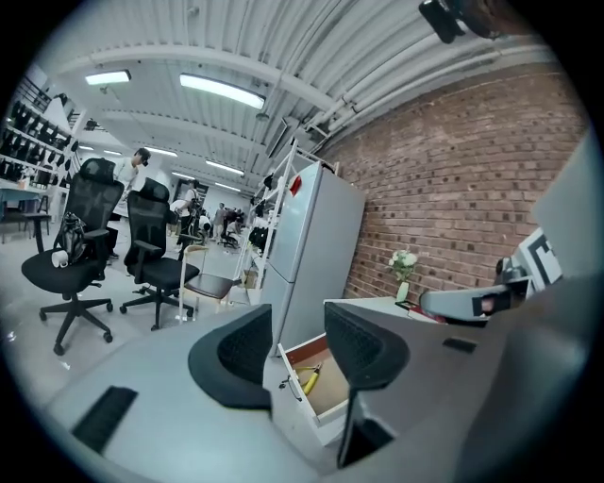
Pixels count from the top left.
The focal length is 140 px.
<question>Need depth of pixel [193, 133] from the camera. [cm]</question>
<answer>236 centimetres.</answer>
<question>Tell me the distance from the viewpoint to pixel [287, 210]. [cm]</question>
<answer>119 centimetres.</answer>
<question>Which sits in front relative to the camera, pixel [398, 277] or the drawer @ [293, 353]?</question>
<answer>The drawer @ [293, 353].</answer>
<question>Seen from the camera, which is farther off, pixel [315, 171] or pixel [398, 307]?</question>
<answer>Pixel [315, 171].</answer>
<question>Depth estimate for pixel [327, 187], please. [cm]</question>
<answer>96 centimetres.</answer>
<question>What's the range from the camera to pixel [360, 252] (cm)?</question>
<answer>118 centimetres.</answer>
<question>For the log: distance between pixel [398, 277] and the drawer @ [293, 353] (cm)?</question>
<answer>74 centimetres.</answer>
